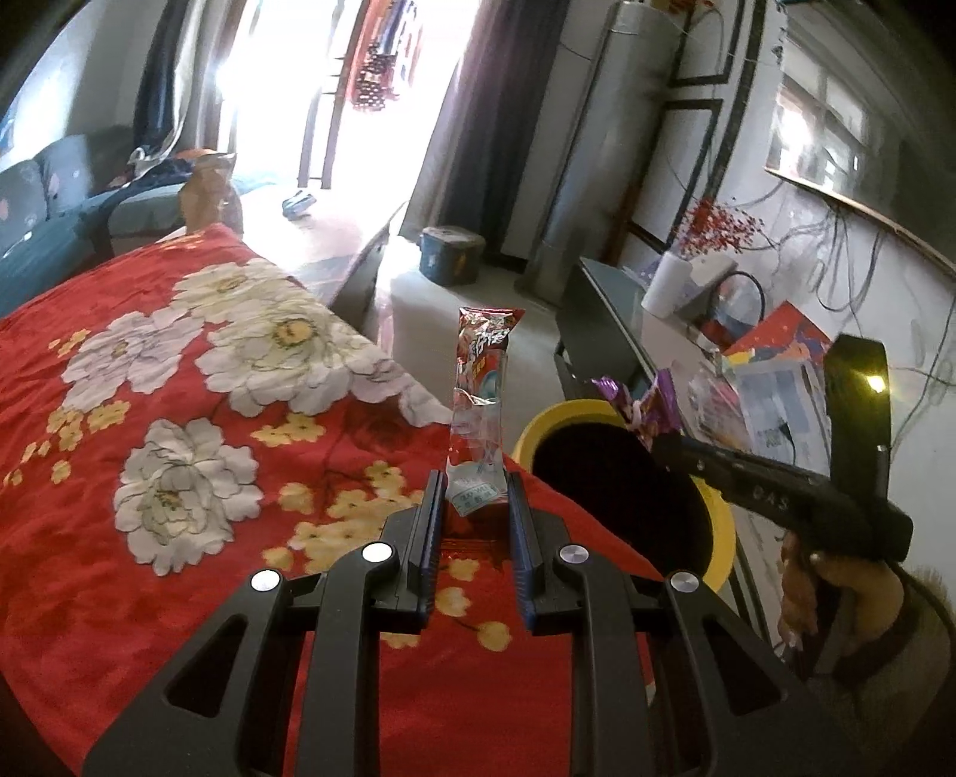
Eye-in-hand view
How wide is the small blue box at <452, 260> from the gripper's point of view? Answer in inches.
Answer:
About 12.4 inches
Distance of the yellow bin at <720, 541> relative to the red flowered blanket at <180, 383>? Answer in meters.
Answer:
About 0.531 meters
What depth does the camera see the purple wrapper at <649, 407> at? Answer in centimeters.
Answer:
About 21.3 centimeters
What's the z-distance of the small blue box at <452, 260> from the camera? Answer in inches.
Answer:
About 67.3 inches
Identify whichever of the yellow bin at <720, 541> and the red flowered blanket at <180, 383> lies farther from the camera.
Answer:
The yellow bin
